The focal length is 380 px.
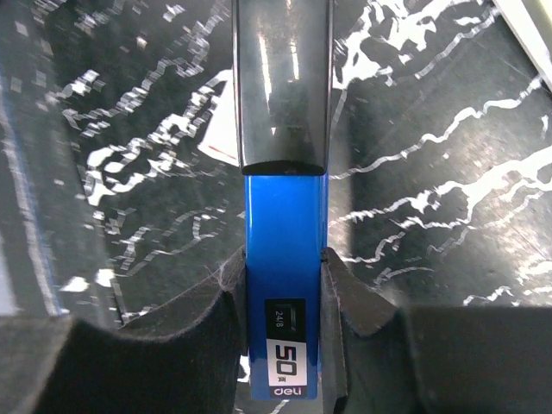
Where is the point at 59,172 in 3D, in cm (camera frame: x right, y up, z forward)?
(-18.8, 3.1, 34.1)

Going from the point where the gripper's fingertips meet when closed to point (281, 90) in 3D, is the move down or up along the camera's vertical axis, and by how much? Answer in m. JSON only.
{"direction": "up", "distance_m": 0.050}

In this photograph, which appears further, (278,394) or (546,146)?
(546,146)

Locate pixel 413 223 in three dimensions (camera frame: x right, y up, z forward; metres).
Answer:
(0.079, -0.010, 0.209)

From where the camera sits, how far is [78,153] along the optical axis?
0.328 m

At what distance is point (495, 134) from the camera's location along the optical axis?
0.190 meters

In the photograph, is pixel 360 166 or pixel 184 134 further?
pixel 184 134

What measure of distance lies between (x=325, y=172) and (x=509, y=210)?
0.440ft

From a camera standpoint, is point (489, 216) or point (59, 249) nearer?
point (489, 216)

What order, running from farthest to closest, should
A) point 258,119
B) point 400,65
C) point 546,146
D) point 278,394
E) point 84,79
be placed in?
1. point 84,79
2. point 400,65
3. point 546,146
4. point 278,394
5. point 258,119

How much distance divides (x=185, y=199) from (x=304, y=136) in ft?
0.631

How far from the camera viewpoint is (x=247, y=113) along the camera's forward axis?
103mm

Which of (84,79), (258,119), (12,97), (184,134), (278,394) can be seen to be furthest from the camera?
(12,97)

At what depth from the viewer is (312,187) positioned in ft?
0.360

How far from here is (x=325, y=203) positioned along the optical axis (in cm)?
12.3

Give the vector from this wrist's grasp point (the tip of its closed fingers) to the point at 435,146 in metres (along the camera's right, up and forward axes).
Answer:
(0.086, 0.053, 0.054)

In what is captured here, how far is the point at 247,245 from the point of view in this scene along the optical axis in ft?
0.382

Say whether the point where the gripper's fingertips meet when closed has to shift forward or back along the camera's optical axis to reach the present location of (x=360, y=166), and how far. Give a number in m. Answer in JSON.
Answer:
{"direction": "forward", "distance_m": 0.073}

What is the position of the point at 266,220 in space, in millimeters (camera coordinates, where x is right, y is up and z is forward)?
(-3, -4, 113)

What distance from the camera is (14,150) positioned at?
36.5cm

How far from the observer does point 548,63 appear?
17.1 cm

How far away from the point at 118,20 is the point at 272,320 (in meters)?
0.289

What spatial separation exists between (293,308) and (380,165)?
4.99 inches

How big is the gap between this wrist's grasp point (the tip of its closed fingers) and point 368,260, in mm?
89

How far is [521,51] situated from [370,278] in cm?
14.7

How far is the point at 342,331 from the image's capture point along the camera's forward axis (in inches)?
3.29

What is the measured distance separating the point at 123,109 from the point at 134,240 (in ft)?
0.341
